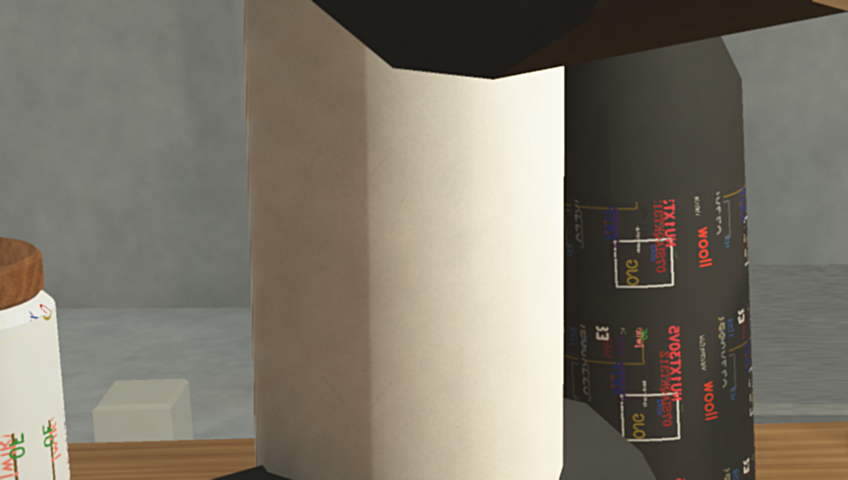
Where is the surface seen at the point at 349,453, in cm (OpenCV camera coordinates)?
(-1.8, 5.3, 72.3)

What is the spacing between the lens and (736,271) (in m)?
1.067

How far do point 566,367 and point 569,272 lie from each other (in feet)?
0.120

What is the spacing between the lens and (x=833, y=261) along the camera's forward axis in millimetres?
4097

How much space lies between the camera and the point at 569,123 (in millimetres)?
1049

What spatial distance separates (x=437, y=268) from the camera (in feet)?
2.321

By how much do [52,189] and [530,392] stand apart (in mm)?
3640

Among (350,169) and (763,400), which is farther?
(763,400)

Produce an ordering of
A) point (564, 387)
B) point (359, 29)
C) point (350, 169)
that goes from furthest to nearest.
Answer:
point (564, 387) → point (350, 169) → point (359, 29)

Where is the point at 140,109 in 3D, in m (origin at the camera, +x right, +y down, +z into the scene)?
(-0.412, -0.190, 4.268)

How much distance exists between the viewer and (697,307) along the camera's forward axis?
105.6cm

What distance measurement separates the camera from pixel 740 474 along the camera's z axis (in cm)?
108.1

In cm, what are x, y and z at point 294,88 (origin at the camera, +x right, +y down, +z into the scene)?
(-3.1, -3.6, 70.5)

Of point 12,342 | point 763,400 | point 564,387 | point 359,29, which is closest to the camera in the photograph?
point 359,29

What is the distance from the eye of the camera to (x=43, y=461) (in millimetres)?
1022

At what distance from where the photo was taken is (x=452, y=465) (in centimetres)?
72.2

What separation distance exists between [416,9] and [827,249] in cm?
370.4

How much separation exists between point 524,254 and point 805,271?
161.9 centimetres

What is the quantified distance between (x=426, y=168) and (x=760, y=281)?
5.288 ft

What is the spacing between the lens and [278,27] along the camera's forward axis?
706 mm

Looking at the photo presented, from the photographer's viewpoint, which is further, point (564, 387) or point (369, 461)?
point (564, 387)

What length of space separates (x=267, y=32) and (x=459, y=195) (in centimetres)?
6.1

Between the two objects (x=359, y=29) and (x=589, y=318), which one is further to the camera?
(x=589, y=318)
